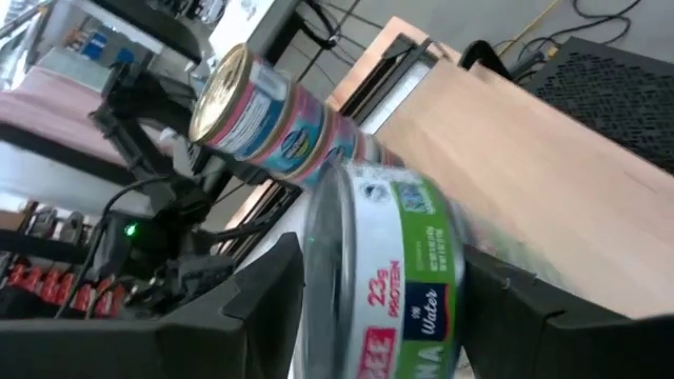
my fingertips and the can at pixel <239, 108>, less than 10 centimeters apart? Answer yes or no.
no
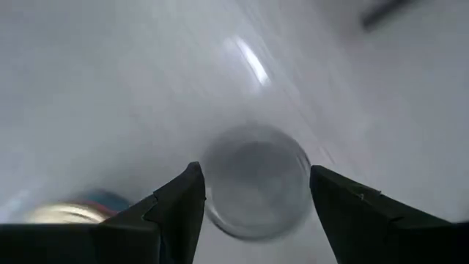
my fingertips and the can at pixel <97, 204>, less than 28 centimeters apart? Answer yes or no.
yes
